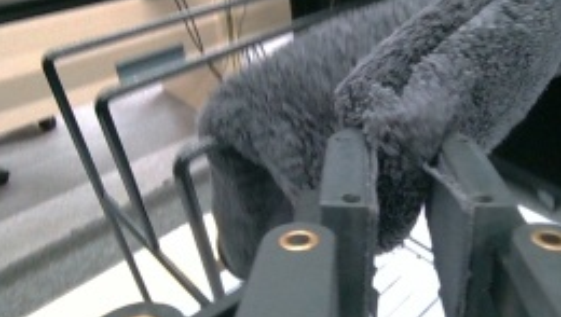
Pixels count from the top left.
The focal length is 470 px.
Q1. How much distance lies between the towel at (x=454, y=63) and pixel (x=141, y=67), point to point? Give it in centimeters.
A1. 146.1 cm

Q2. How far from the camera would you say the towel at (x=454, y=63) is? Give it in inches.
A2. 4.0 in

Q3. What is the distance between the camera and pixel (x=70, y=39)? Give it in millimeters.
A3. 1317 mm

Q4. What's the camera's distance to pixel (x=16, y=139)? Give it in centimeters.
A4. 192.6 cm

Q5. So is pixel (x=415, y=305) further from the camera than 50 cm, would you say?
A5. no

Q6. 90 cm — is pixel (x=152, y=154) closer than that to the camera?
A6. no

